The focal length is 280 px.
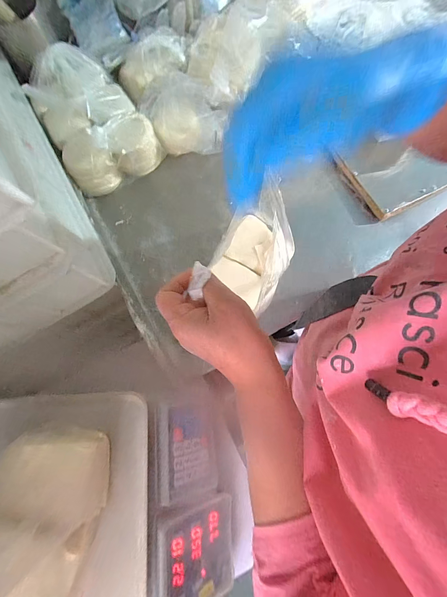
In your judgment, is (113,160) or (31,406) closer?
(31,406)

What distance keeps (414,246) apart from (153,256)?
435 millimetres

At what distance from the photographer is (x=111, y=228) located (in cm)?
55.4

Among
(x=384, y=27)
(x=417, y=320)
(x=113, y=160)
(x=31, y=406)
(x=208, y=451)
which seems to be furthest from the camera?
(x=384, y=27)

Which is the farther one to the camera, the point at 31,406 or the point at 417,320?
the point at 31,406

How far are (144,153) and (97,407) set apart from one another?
45.4cm

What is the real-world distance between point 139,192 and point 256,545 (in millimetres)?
586

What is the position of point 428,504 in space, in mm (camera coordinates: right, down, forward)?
(89, 90, 121)

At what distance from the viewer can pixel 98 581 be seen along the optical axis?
1.125 ft

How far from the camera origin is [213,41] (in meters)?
0.587

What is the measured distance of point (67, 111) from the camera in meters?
0.527

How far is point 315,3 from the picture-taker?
0.663 metres

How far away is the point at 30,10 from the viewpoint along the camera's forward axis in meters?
0.528

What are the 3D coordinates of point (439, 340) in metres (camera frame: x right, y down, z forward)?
(0.115, 0.023, 0.147)

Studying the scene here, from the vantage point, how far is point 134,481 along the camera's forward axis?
0.372 m

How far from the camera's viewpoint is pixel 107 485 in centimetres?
36.0

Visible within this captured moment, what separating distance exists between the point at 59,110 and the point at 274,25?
1.683 ft

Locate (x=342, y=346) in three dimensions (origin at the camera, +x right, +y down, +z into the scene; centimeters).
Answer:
(7.9, 3.2, 18.2)

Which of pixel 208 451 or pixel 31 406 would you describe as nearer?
pixel 31 406

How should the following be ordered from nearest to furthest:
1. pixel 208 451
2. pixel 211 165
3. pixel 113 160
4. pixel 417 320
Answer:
pixel 417 320 → pixel 208 451 → pixel 113 160 → pixel 211 165

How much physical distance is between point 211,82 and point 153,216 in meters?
0.292

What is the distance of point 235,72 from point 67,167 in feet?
1.287

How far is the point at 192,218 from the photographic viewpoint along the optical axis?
1.808 feet
